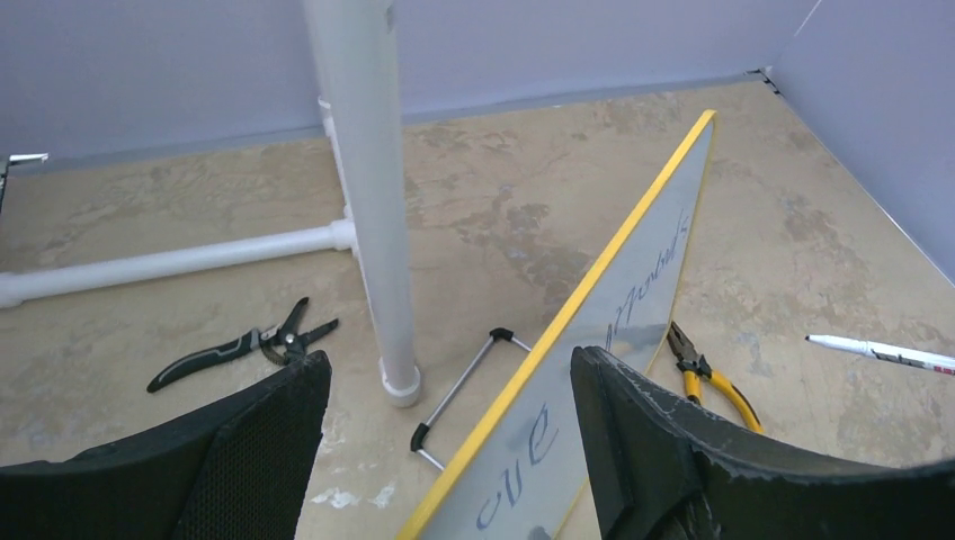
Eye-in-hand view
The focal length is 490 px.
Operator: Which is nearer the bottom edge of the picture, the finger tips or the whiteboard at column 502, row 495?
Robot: the whiteboard at column 502, row 495
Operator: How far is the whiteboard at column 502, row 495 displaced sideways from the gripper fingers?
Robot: right 1.7 cm
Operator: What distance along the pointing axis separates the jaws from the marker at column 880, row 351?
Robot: 7.2 cm
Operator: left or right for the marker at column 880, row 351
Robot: right
